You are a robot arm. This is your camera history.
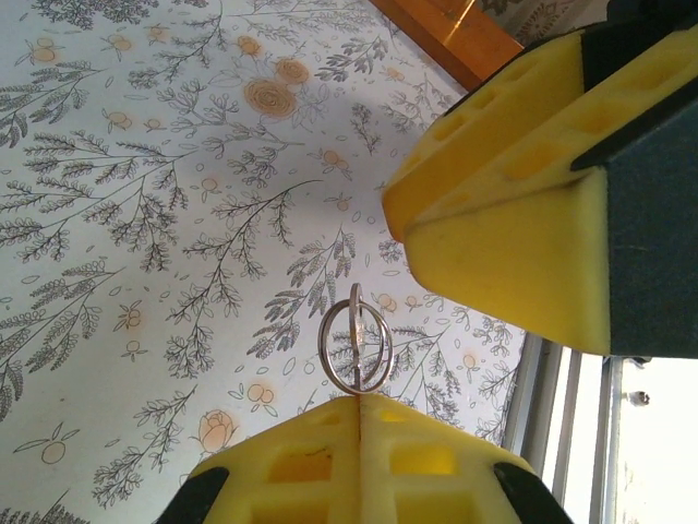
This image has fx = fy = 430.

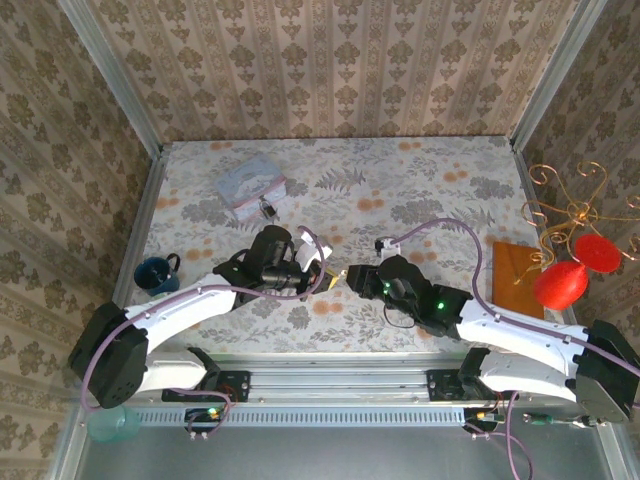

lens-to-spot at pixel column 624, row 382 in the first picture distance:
32.9 centimetres
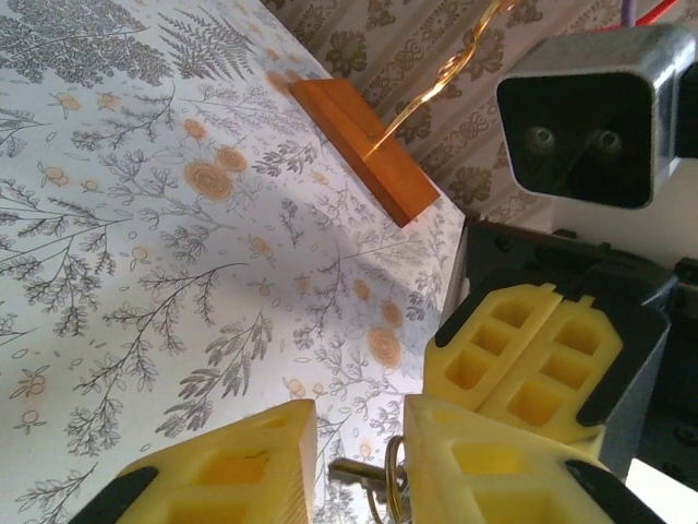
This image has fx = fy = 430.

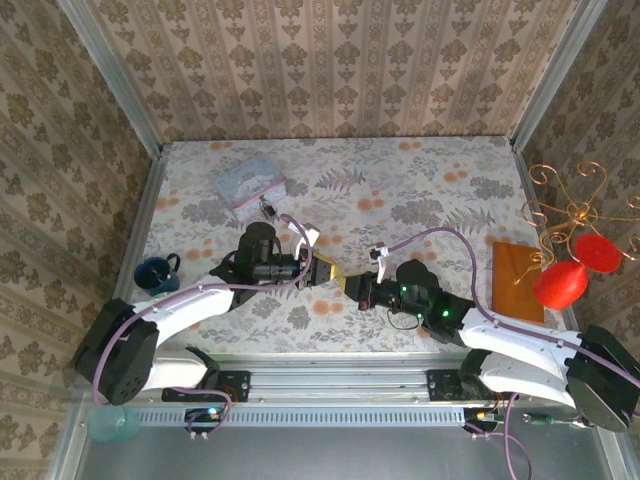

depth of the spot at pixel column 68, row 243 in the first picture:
21.7 centimetres
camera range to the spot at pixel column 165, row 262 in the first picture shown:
23.2 centimetres
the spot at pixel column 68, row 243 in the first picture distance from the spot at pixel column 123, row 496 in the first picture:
12.5 centimetres
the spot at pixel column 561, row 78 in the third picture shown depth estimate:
10.7 centimetres
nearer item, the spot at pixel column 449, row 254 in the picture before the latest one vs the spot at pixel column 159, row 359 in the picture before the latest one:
The spot at pixel column 159, row 359 in the picture before the latest one
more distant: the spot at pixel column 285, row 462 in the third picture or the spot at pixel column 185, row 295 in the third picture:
The spot at pixel column 185, row 295 in the third picture
